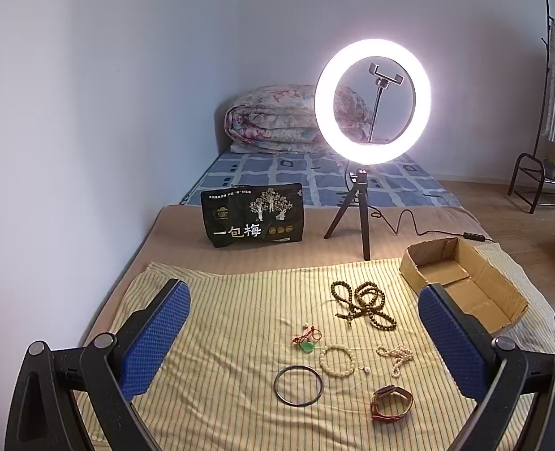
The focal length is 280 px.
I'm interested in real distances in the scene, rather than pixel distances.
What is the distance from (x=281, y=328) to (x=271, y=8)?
172.6 cm

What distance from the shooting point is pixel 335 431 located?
0.288 meters

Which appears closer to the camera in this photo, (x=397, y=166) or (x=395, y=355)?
(x=395, y=355)

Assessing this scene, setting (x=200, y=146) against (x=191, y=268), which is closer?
(x=191, y=268)

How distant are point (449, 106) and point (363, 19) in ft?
2.865

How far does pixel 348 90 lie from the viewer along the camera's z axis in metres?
1.204

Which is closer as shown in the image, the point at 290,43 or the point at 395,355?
the point at 395,355

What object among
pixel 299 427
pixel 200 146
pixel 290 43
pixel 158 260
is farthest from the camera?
pixel 290 43

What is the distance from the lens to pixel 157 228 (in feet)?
2.348

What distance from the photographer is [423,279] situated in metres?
0.447

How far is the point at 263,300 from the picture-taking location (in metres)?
0.510

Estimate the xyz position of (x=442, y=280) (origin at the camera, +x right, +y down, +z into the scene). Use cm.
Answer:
(34.9, 12.4, 50.8)

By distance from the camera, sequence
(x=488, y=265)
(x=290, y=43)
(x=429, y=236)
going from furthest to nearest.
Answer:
(x=290, y=43), (x=429, y=236), (x=488, y=265)

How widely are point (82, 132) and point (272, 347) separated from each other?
50.8cm

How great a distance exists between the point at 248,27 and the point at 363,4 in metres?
0.743

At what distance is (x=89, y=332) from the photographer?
429 millimetres

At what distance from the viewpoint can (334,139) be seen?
0.498 m

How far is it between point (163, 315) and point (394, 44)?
21.72 inches

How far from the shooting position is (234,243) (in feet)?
2.206

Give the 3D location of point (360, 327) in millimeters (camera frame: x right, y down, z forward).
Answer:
(141, 179, 443)

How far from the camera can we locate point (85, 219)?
44.2 centimetres

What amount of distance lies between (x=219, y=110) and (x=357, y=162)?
99.4 cm

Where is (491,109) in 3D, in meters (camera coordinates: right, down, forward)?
(1.621, -0.867, 1.499)
